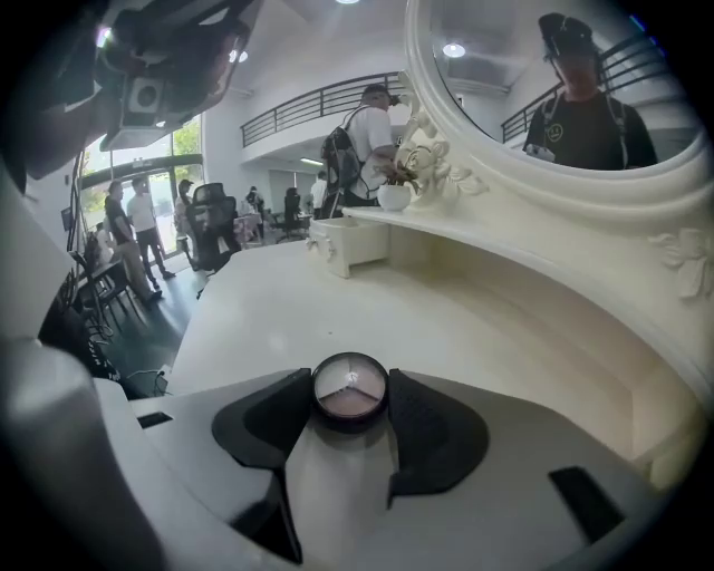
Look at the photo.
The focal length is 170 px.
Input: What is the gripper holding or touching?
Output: A round, dark-rimmed case with pale segments
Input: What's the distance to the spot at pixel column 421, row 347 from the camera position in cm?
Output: It's roughly 13.7 centimeters from the lens.
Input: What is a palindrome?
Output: A palindrome is a word or phrase that reads the same forwards and backwards, such as "level".
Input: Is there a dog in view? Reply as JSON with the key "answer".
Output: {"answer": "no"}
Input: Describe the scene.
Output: A gripper is working over a cream-coloured dressing table with carved decoration, in a bright, high-ceilinged room. Several people stand around in the background, near office chairs and large windows, with a railed balcony above. A person in a dark cap and dark top also shows in the glass at the upper right.
